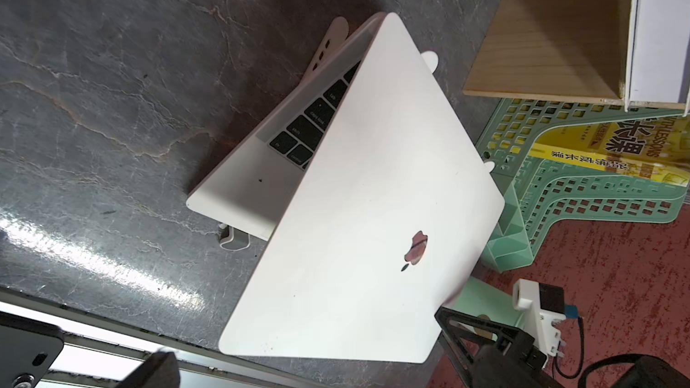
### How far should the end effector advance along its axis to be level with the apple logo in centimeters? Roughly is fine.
Around 17 cm

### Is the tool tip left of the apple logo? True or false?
True

